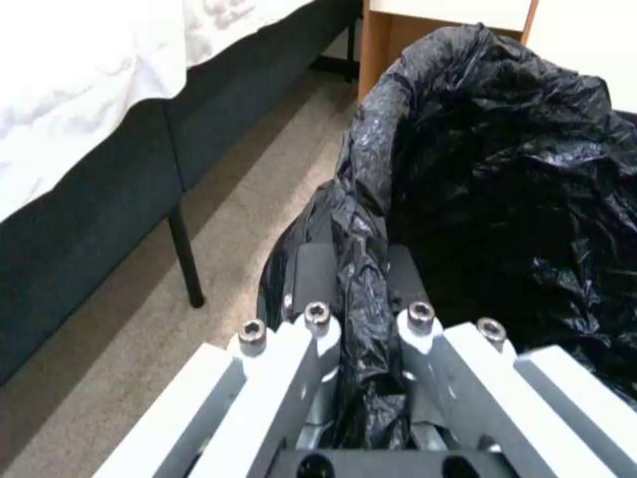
Query: Depth to the point at (42, 325), please.
Result: about 0.327 m
Query: how far away is the point at (316, 52) from the point at (111, 24)
Result: about 0.670 m
Query: I'd like to know which is nearer the camera: the point at (163, 370) or the point at (286, 355).
Result: the point at (286, 355)
Query: Tell me which of the point at (364, 386) and the point at (316, 52) sits nearer to the lens.
Result: the point at (364, 386)
Query: Would you say the point at (357, 66) is behind the point at (111, 24), depth-wise, from the camera's view? Reply YES or NO.
Result: YES
Query: Say how far the point at (364, 386) is from the point at (286, 355).
Result: about 0.022 m
